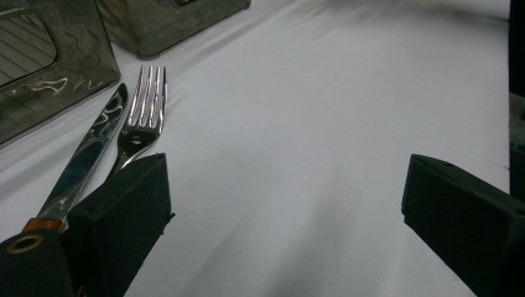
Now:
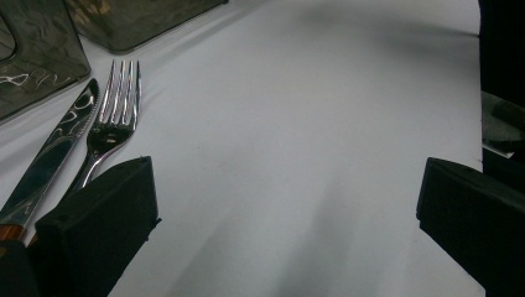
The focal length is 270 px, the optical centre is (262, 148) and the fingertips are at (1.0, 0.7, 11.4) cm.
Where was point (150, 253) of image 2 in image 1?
[175, 250]
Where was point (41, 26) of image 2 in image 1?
[78, 35]
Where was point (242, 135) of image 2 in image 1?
[261, 138]
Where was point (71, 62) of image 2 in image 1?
[103, 68]
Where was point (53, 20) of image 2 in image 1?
[89, 29]
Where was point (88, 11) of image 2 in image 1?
[119, 20]
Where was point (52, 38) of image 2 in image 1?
[87, 47]
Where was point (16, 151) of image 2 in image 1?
[55, 151]
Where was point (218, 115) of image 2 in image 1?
[239, 119]
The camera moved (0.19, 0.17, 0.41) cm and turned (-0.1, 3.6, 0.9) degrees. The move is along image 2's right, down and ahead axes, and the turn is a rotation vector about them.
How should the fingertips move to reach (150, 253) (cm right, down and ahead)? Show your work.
In image 1: (175, 250)
Lens distortion: small
Without the rotation = (175, 250) rotated by (0.1, -3.6, -0.9) degrees = (158, 253)
Shift in x = 158 - 150 = 8 px, too small to triangulate
Estimated depth: about 11.9 cm
Right of the camera = (x - centre x) * depth / focal length = (150 - 262) * 11.9 / 270 = -4.9 cm
Down from the camera = (y - centre y) * depth / focal length = (253 - 148) * 11.9 / 270 = 4.6 cm
From the fingertips = (right, down, depth) - fingertips = (-4.9, 4.6, 11.9) - (1.0, 0.7, 11.4) = (-5.9, 3.9, 0.5) cm
Is that point where the fingertips would close? no
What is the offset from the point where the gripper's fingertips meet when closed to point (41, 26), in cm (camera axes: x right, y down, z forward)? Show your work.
In image 1: (78, 35)
Lens distortion: small
Without the rotation = (78, 35) rotated by (0.1, -3.6, -0.9) degrees = (50, 32)
Shift in x = 50 - 41 = 9 px, too small to triangulate
Estimated depth: about 14.4 cm
Right of the camera = (x - centre x) * depth / focal length = (41 - 262) * 14.4 / 270 = -11.8 cm
Down from the camera = (y - centre y) * depth / focal length = (26 - 148) * 14.4 / 270 = -6.5 cm
From the fingertips = (right, down, depth) - fingertips = (-11.8, -6.5, 14.4) - (1.0, 0.7, 11.4) = (-12.8, -7.2, 3.0) cm
Is that point where the fingertips would close? no
